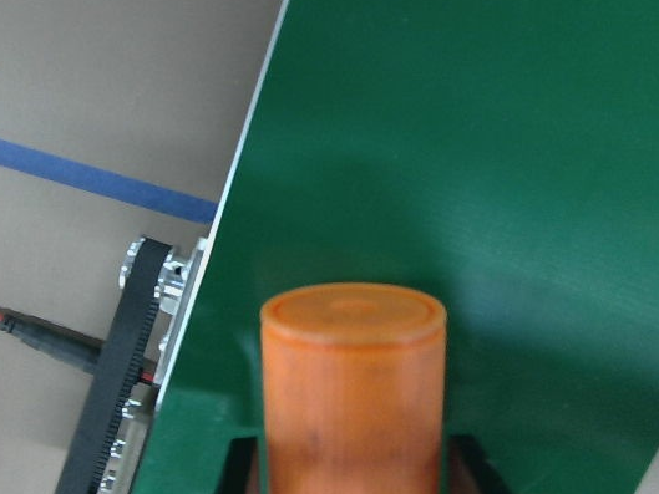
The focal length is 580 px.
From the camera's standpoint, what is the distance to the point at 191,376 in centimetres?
17.1

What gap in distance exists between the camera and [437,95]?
0.519ft

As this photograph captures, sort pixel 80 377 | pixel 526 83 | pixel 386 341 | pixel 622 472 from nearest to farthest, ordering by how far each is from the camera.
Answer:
pixel 386 341 → pixel 526 83 → pixel 622 472 → pixel 80 377

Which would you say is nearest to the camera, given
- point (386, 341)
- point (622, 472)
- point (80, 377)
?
point (386, 341)

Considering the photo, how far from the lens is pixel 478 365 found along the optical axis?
0.568 feet

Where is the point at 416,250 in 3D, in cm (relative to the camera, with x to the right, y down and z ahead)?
(2.5, 0.1, 16.6)

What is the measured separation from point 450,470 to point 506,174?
0.083 metres

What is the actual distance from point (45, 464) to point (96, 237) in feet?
0.355

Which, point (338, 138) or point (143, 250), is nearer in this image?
point (338, 138)

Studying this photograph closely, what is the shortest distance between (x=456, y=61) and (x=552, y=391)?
0.329 ft

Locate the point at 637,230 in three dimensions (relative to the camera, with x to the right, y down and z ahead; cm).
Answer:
(8.7, -0.5, 16.7)

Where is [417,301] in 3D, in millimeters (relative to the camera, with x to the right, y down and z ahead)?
(22, 14, 147)

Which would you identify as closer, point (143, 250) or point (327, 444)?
point (327, 444)

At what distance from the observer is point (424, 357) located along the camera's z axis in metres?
0.130

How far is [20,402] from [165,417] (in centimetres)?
11.1

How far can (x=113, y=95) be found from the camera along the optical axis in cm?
22.2

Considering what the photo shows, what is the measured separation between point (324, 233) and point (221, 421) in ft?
0.217

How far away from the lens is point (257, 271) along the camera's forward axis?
0.166m

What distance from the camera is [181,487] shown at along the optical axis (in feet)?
0.584

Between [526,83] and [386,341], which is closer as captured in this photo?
[386,341]

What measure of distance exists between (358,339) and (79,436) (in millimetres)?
118

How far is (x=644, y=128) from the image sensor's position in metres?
0.162

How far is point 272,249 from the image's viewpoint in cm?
16.4
